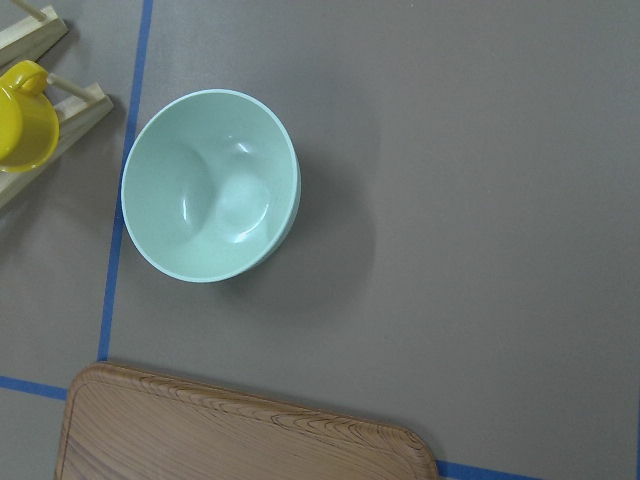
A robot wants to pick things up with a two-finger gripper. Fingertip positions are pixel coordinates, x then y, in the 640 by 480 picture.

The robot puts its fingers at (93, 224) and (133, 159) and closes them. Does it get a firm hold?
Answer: No

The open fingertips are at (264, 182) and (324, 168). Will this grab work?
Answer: Yes

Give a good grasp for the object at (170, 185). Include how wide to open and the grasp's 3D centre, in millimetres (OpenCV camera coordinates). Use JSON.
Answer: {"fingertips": [[230, 181], [269, 98]], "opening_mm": 68, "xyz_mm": [-52, -76, 346]}

